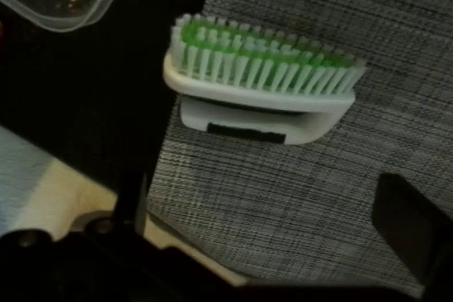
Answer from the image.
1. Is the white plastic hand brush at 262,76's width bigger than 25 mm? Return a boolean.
True
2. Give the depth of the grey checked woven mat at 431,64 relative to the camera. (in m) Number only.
0.237
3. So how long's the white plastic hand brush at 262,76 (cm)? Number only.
10.4
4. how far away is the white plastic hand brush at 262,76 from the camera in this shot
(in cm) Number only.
21.6
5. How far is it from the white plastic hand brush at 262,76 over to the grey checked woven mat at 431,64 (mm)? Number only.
101
